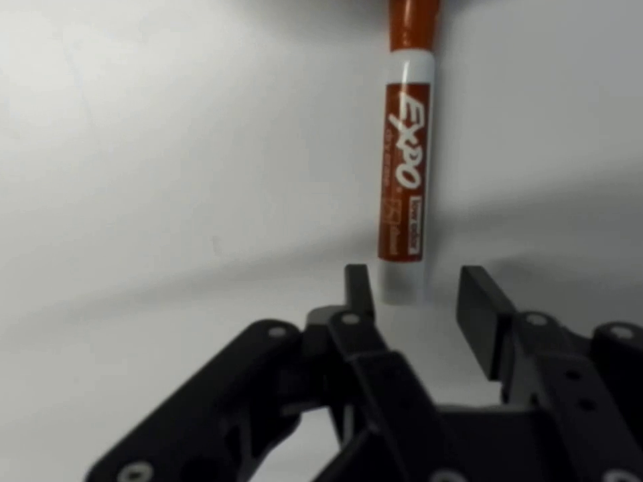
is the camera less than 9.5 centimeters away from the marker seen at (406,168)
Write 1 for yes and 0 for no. 0
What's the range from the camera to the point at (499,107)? approximately 18.0 centimeters
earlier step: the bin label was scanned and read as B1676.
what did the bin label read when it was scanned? B1676
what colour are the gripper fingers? black
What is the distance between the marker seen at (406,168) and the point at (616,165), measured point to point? approximately 8.2 centimeters
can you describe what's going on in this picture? an expo dry erase marker is lying on a plain, pale surface with some soft shadows across it. a two-fingered gripper reaches in from the bottom, with its open fingertips on either side of the marker's near end.
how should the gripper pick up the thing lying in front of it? close the fingers gently on both sides of its barrel, keeping it lined up between them.
